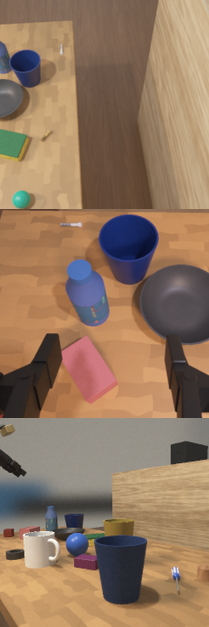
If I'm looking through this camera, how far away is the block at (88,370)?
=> About 14.0 inches
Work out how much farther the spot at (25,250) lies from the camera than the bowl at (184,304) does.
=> About 3.3 inches
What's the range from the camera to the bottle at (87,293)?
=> About 13.3 inches
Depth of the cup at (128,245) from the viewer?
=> About 17.8 inches
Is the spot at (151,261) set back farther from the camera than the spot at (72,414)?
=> Yes
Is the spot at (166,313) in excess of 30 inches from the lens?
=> No
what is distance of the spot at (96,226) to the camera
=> About 20.2 inches
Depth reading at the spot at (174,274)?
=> About 16.7 inches
